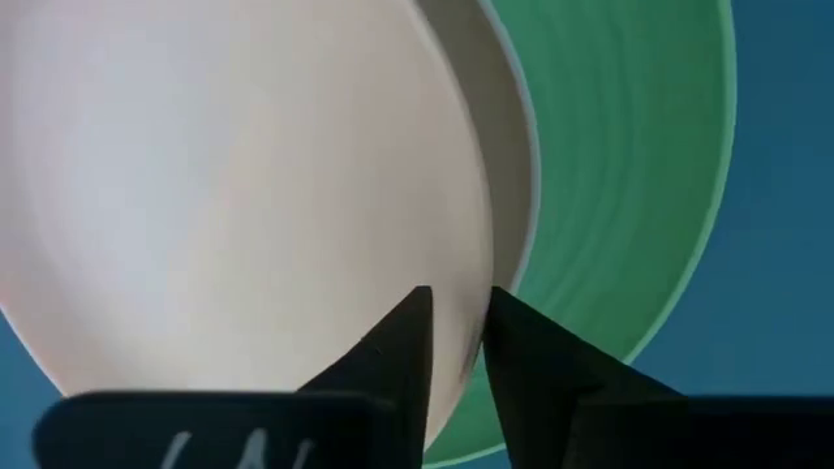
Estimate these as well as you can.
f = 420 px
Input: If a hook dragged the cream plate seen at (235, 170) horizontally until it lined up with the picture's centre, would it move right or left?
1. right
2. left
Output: 1.
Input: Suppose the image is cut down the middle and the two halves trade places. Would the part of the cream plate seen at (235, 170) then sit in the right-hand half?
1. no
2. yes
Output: 2.
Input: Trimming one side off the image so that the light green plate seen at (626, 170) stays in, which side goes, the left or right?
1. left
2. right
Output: 1.
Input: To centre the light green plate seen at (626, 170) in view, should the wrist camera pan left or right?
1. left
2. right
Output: 2.
